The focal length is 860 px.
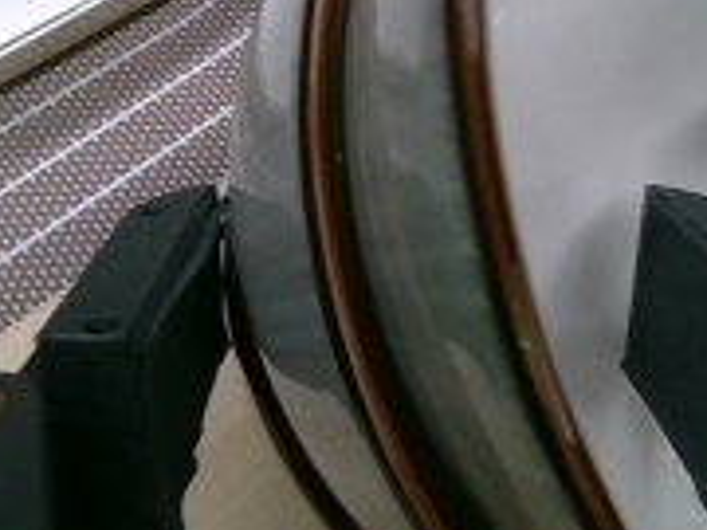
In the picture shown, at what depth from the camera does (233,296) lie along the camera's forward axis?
3.62 inches

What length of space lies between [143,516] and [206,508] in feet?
0.27

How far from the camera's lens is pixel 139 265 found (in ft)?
0.28

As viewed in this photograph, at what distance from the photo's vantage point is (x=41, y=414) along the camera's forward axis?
0.222 feet

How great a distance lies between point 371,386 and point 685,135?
8.0cm

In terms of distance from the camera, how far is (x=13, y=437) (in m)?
0.07

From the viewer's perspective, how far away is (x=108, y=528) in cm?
7.6

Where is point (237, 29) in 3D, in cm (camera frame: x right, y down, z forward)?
(-2.7, -5.6, 19.9)

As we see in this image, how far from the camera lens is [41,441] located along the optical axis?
0.06 m

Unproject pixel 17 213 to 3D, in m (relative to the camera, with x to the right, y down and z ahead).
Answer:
(-0.068, -0.011, 0.173)

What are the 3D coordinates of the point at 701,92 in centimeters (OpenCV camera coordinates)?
(5.2, -2.6, 12.5)

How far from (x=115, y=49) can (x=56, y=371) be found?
0.447 ft

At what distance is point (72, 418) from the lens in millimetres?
73

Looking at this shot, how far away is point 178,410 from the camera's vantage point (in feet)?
0.27

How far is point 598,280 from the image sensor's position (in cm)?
10.5
